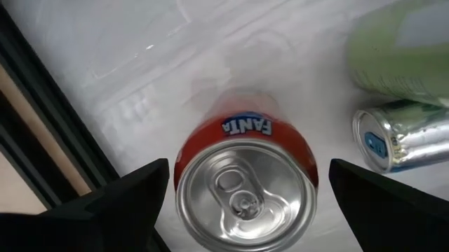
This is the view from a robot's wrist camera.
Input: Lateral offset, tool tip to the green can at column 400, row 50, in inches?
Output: right: 3
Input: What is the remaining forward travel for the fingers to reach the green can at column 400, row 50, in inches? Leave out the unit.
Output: 1
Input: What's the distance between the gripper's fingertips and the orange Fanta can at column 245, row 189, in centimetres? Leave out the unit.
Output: 2
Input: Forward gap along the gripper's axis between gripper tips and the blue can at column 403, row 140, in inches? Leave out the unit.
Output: 2
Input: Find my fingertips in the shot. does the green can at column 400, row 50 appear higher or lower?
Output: higher
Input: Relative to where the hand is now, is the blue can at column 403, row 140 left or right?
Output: right
